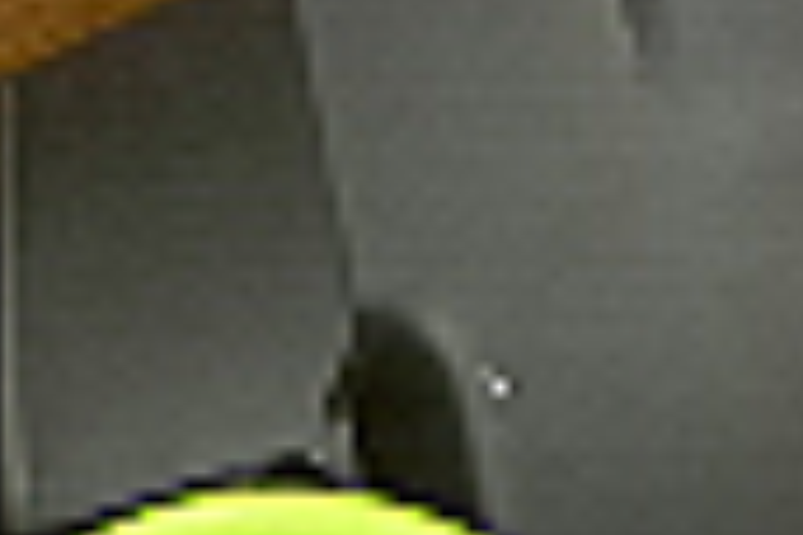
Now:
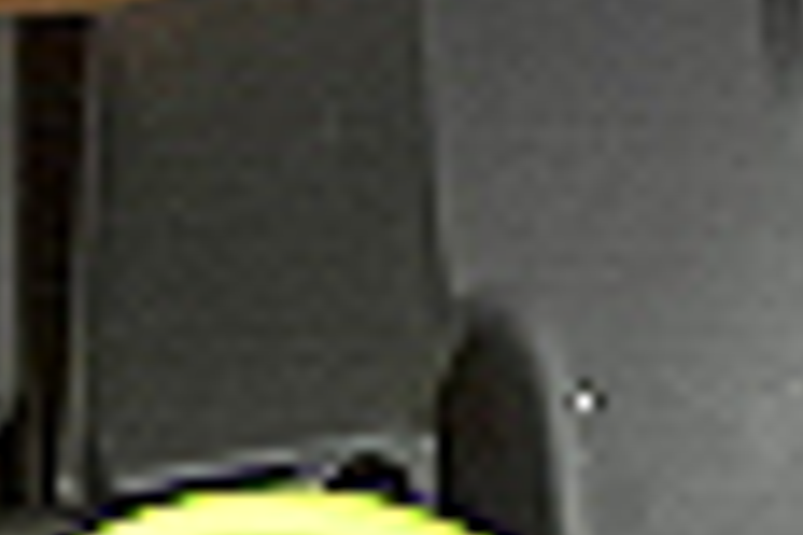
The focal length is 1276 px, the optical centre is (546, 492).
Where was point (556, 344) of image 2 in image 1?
[462, 336]
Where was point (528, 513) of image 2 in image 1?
[457, 501]
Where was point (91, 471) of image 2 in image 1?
[37, 517]
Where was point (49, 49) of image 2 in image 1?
out of view
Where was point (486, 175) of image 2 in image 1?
[378, 181]
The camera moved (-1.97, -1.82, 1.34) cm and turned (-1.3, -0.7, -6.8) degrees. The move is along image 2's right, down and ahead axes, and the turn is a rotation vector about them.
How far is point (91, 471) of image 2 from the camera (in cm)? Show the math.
Same point in image 1: (37, 517)
Lens distortion: small
Corrected for the turn = (37, 517) rotated by (1.3, 0.7, 6.8) degrees = (57, 429)
Shift in y = 429 − 471 = -42 px
Pixels from centre = 429 − 492 = -63 px
Depth = (focal length × move down − pixels from centre × move ahead) / shift = (1276 × (-1.82) − (-63) × 1.34) / (-42) = (-2322.32 − (-84.42)) / (-42) = -2237.9 / (-42) = 53.3 cm
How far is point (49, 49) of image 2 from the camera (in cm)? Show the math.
Same point in image 1: out of view, so can't triangulate
Estimated depth ≈ 56.3 cm
